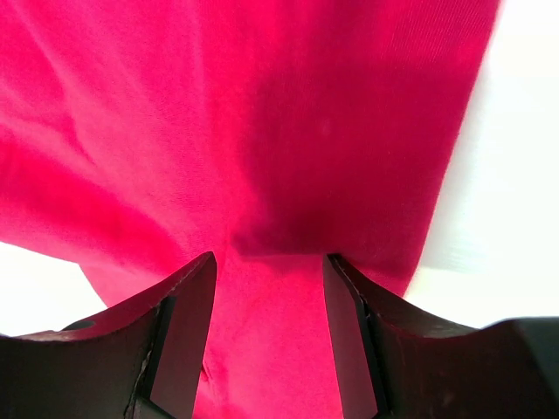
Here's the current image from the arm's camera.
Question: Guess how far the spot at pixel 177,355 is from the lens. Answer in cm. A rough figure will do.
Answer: It's 9 centimeters away.

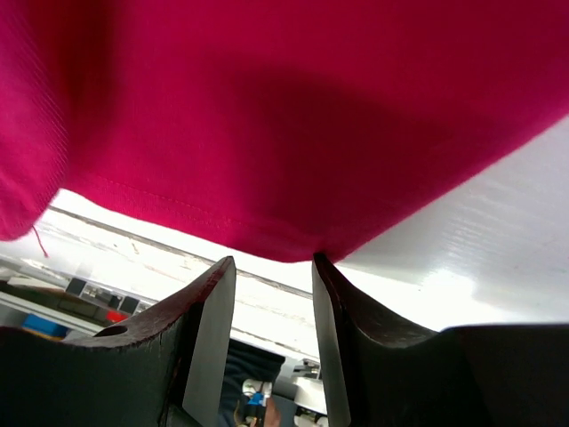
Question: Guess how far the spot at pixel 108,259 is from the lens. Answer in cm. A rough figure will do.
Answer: It's 33 centimeters away.

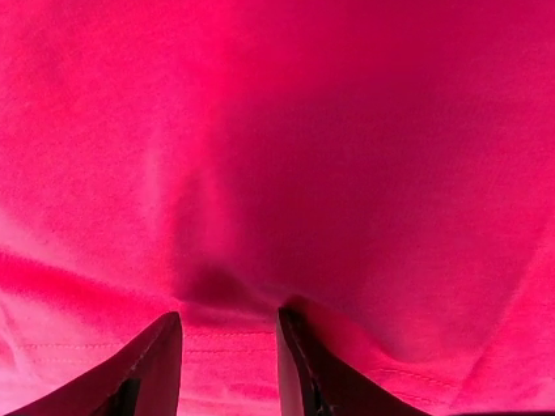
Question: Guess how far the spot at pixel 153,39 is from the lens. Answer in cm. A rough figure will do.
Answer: It's 9 centimeters away.

